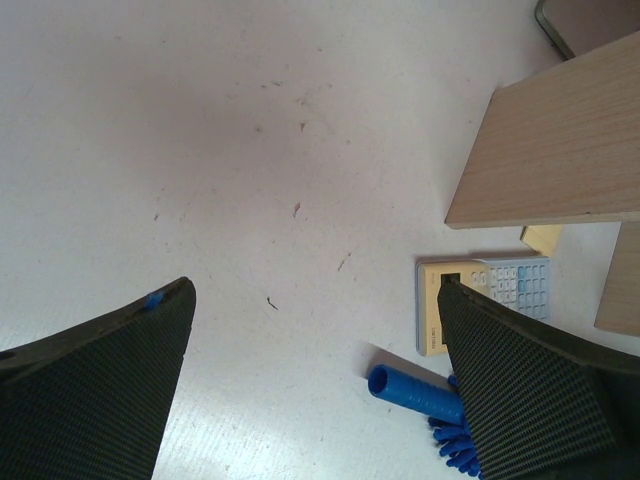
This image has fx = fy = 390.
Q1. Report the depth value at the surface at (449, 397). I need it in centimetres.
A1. 32.1 centimetres

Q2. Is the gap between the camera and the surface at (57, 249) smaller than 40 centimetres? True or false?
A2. true

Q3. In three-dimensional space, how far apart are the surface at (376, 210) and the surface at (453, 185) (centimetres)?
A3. 8.8 centimetres

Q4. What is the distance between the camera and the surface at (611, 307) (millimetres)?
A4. 442 millimetres

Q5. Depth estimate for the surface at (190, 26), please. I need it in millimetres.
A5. 261 millimetres

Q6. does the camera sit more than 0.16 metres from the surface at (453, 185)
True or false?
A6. true

